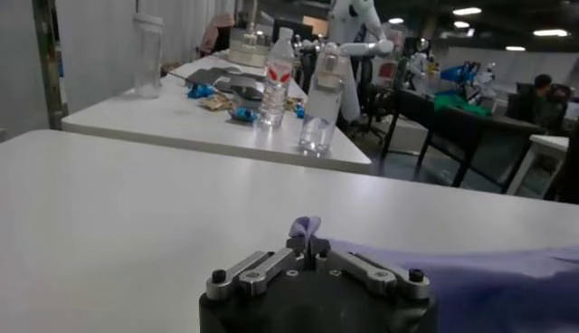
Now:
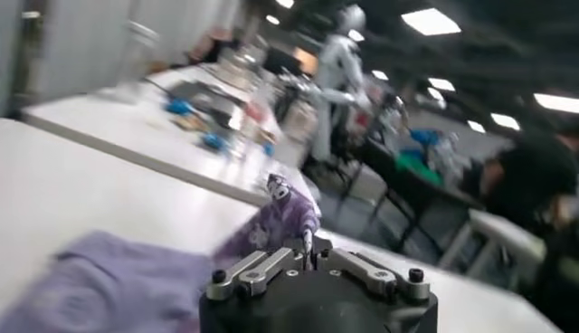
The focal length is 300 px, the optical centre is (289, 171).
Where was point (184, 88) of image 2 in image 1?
[203, 75]
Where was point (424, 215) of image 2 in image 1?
[477, 154]
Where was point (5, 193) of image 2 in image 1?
[60, 192]
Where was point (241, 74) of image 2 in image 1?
[254, 51]
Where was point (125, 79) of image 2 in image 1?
[144, 76]
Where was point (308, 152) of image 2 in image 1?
[338, 111]
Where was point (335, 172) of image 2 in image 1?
[369, 131]
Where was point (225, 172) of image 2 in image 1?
[263, 140]
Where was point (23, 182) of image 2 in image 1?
[73, 181]
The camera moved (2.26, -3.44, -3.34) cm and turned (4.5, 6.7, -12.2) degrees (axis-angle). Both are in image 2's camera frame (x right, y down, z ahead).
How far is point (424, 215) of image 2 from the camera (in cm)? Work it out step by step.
In image 1: (477, 154)
Lens distortion: small
Corrected for the turn = (477, 154) rotated by (-4.5, -6.7, 12.2) degrees = (429, 212)
Shift in x = 429 - 424 = 5 px, too small to triangulate
Depth by eye ≈ 231.2 cm
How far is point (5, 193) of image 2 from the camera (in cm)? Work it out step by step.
In image 1: (60, 192)
Lens distortion: small
Corrected for the turn = (60, 192) rotated by (-4.5, -6.7, 12.2) degrees = (-4, 161)
Shift in y = 161 - 193 = -32 px
Pixels from centre = 161 - 171 = -10 px
Depth = (focal length · move down - pixels from centre · move ahead) / shift = (300 · (-3.44) - (-10) · (-3.34)) / (-32) = (-1032 - 33.4) / (-32) = -1065.4 / (-32) = 33.3 cm
